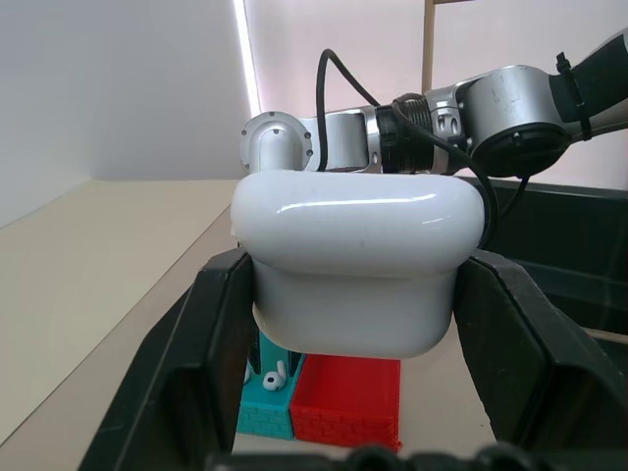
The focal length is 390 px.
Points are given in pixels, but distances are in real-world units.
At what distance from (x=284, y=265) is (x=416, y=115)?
245 millimetres

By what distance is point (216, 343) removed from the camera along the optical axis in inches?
2.54

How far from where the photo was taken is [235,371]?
0.254 feet

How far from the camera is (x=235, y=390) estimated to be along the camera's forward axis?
0.08 meters

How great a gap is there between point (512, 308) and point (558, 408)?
0.02m

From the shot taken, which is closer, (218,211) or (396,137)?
(396,137)

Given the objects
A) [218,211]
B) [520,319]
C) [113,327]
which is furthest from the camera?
[218,211]

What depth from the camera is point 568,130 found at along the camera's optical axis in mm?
266

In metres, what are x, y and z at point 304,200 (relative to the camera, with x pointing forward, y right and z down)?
(0.080, -0.002, -0.007)

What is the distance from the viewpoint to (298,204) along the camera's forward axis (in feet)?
0.26

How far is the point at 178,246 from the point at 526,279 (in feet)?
1.76

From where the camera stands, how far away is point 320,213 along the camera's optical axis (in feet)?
0.26

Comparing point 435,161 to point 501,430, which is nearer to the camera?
point 501,430

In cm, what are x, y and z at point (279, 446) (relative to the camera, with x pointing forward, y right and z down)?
(26.8, -2.4, 14.7)

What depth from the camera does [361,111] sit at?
300 mm

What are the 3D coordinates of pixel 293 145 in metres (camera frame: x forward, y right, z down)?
(0.287, -0.015, -0.067)

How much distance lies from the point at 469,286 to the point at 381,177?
3.2 cm

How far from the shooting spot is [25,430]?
300mm

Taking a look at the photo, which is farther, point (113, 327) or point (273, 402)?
point (113, 327)

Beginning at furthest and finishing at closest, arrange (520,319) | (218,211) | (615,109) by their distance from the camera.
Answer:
(218,211) > (615,109) > (520,319)

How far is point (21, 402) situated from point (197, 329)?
36.8 centimetres

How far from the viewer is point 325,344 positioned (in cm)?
9.7

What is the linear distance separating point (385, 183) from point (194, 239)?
1.726 feet
